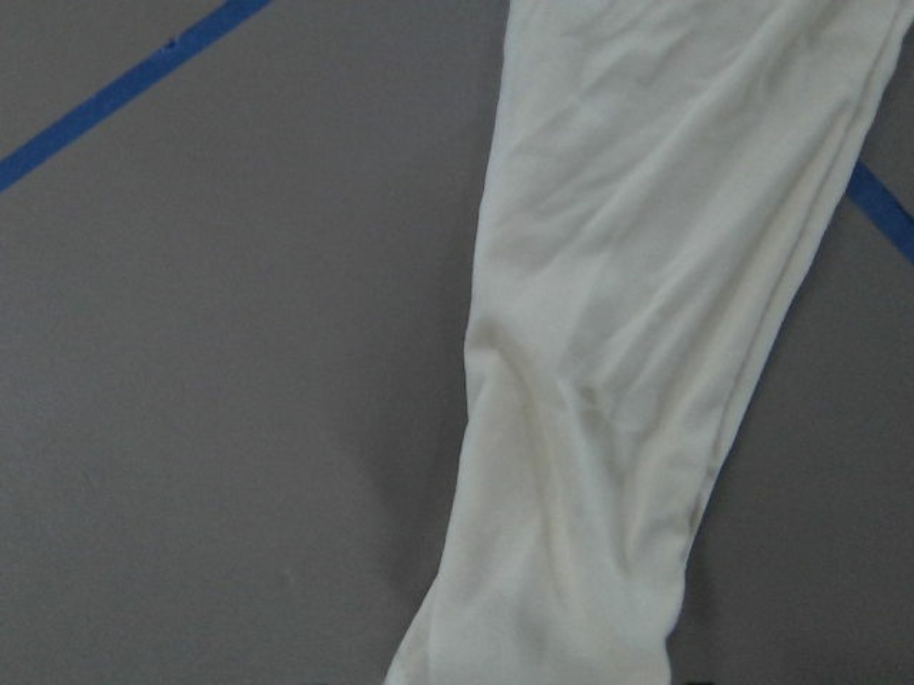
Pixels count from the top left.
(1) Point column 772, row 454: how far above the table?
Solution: 0.000 m
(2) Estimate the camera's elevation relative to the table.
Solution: 0.188 m
